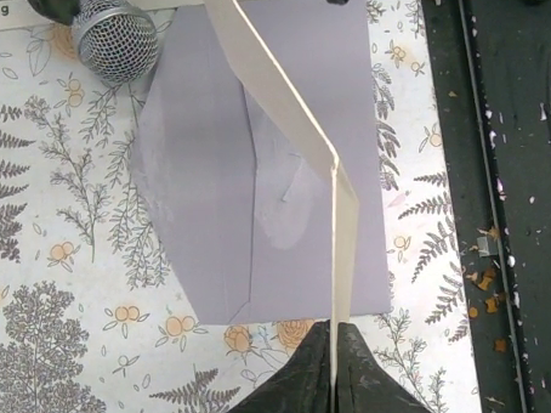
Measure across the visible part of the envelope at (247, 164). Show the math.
Physical size: about 16.5 cm
Edge pixels: (133, 173), (377, 154)
Apparent size = sqrt((377 - 133)^2 + (173 - 154)^2) = 245 px
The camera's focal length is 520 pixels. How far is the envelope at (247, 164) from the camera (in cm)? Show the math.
Depth = focal length * physical size / apparent size = 520 * 16.5 / 245 = 35.0 cm
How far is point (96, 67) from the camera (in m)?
0.319
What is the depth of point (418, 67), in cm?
35.4
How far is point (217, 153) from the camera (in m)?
0.352
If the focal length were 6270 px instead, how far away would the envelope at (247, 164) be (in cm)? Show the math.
Depth = focal length * physical size / apparent size = 6270 * 16.5 / 245 = 422.3 cm
